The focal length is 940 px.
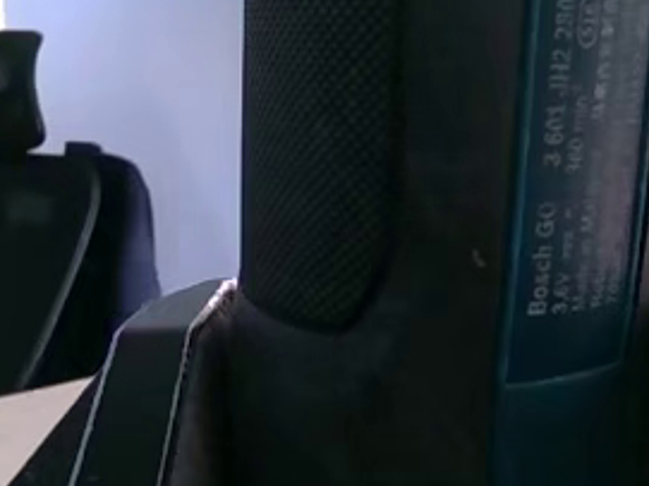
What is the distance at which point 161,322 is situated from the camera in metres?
0.085

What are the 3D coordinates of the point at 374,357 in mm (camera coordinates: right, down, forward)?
(4, 9, 73)

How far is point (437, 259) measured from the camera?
6.9 cm

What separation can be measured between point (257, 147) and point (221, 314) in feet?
0.067

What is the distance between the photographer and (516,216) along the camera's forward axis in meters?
0.068

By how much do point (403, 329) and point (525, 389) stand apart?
0.035ft

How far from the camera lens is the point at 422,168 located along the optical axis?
6.8 centimetres

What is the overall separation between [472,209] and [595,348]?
1.6 cm

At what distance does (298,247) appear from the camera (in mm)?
74

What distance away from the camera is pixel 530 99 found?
6.7cm

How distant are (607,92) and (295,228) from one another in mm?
26

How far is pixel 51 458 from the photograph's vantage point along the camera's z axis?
68 millimetres

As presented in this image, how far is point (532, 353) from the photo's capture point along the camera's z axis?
0.235 feet

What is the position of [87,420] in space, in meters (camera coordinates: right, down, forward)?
(-0.018, 0.014, 0.072)

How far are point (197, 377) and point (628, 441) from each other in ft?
0.122

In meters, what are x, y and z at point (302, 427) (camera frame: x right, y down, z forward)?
(-0.002, 0.015, 0.076)

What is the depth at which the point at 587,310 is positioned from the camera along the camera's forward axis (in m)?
0.073
